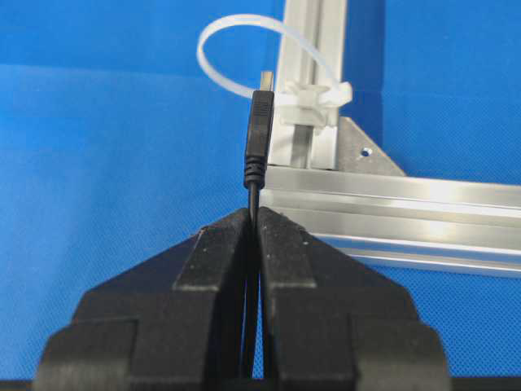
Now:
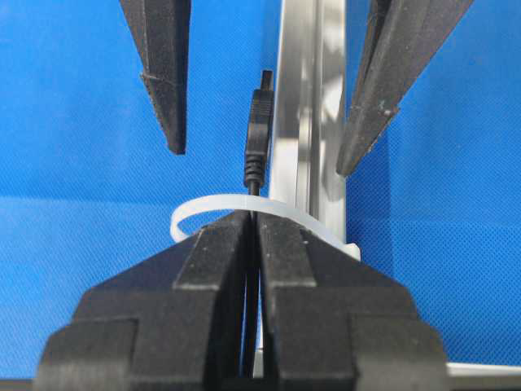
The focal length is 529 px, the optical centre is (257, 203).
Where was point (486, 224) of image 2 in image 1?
[464, 97]
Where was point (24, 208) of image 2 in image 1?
[71, 78]
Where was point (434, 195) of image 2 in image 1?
[421, 74]
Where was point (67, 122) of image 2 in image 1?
[109, 13]
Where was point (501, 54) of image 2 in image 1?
out of view
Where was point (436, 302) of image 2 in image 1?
[417, 155]
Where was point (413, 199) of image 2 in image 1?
[403, 77]
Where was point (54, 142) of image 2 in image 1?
[97, 28]
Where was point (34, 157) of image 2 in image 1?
[80, 39]
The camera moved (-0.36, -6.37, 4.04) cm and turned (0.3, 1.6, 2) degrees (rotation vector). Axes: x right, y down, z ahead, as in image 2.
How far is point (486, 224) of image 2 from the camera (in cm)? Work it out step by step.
Same point in image 1: (464, 97)
Lens distortion: small
Without the rotation = (464, 97) rotated by (-0.3, -1.6, -2) degrees = (443, 94)
Disparity in y = 94 - 224 = -130 px
Pixels from centre = 94 - 203 = -109 px
Depth = (focal length * move down - pixels from centre * move ahead) / disparity = (529 * (-6.37) - (-109) * 4.04) / (-130) = (-3369.73 - (-440.36)) / (-130) = -2929.37 / (-130) = 22.5 cm
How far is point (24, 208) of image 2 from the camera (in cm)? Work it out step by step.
Same point in image 1: (71, 78)
Lens distortion: small
Without the rotation = (71, 78) rotated by (-0.3, -1.6, -2) degrees = (50, 87)
Disparity in y = 87 - 208 = -121 px
Pixels from centre = 87 - 203 = -116 px
Depth = (focal length * move down - pixels from centre * move ahead) / disparity = (529 * (-6.37) - (-116) * 4.04) / (-121) = (-3369.73 - (-468.64)) / (-121) = -2901.09 / (-121) = 24.0 cm
